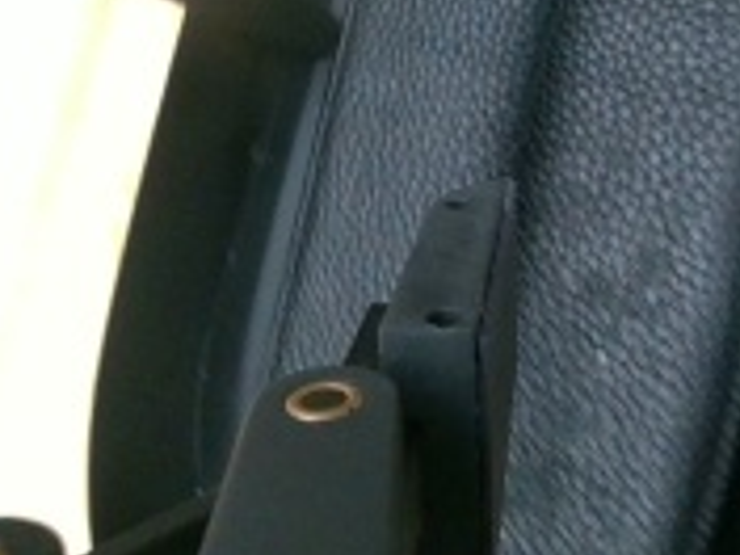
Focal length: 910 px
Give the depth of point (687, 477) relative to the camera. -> 14.4 centimetres
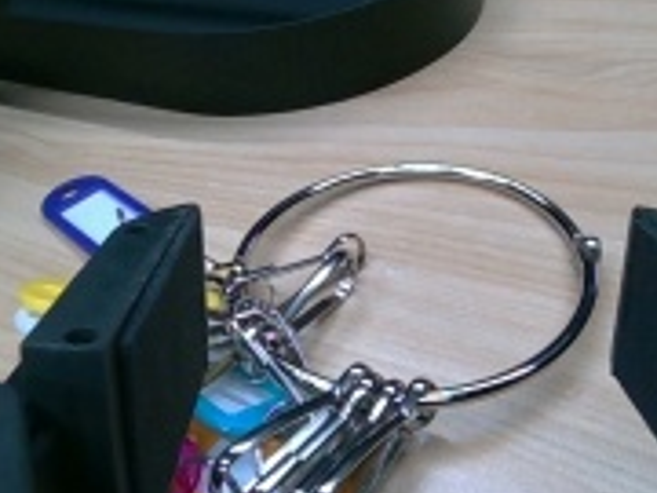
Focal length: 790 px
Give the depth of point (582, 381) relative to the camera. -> 16.1 centimetres
